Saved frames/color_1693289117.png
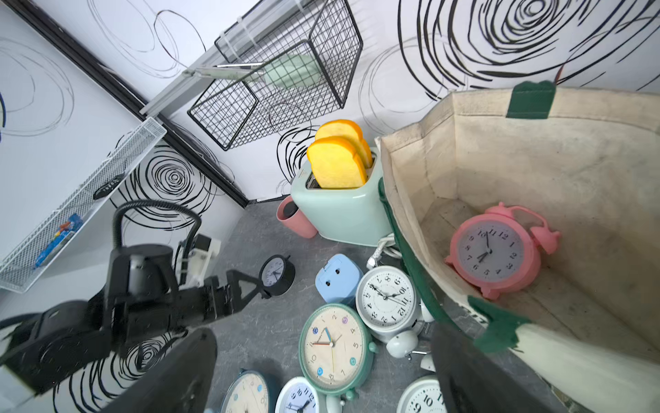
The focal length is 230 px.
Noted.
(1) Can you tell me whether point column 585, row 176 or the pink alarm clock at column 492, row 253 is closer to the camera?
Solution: point column 585, row 176
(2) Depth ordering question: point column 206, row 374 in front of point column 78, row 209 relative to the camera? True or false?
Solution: true
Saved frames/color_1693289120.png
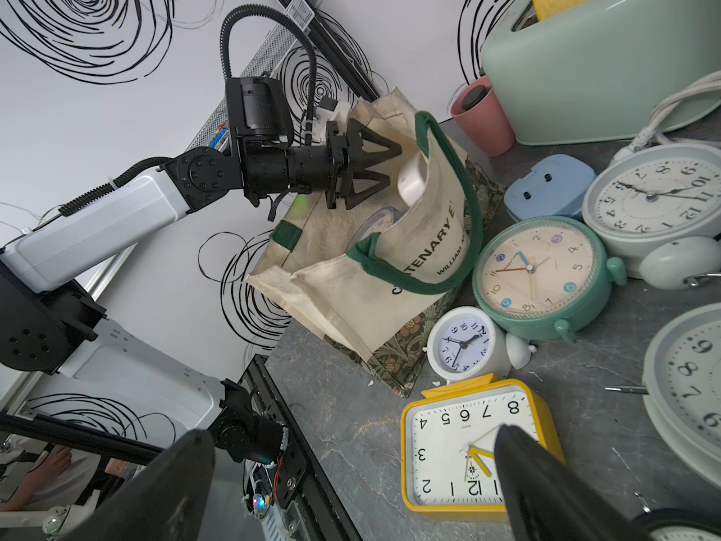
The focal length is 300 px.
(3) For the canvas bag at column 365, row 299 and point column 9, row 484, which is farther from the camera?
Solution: point column 9, row 484
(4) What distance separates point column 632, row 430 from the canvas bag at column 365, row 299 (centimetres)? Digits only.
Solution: 24.6
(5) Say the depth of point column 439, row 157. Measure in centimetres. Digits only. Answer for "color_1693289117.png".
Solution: 36.2
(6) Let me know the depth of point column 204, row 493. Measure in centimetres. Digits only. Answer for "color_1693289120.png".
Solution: 8.9
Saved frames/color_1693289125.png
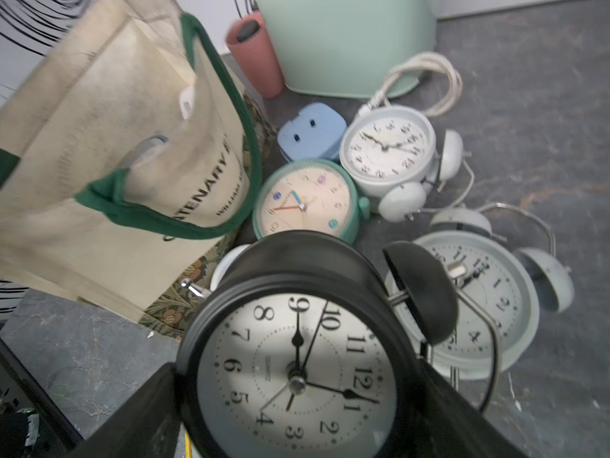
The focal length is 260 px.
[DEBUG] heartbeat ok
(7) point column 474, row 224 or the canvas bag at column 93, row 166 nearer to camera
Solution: point column 474, row 224
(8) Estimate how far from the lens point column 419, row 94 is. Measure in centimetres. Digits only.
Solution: 37.2
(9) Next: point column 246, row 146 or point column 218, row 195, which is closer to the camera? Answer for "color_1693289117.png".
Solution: point column 246, row 146
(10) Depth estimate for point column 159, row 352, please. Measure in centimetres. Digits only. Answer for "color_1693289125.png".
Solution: 33.5
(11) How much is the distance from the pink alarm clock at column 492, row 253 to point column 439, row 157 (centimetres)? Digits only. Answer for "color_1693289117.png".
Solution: 15.7
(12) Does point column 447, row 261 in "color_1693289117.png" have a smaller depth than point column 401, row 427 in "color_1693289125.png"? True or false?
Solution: false
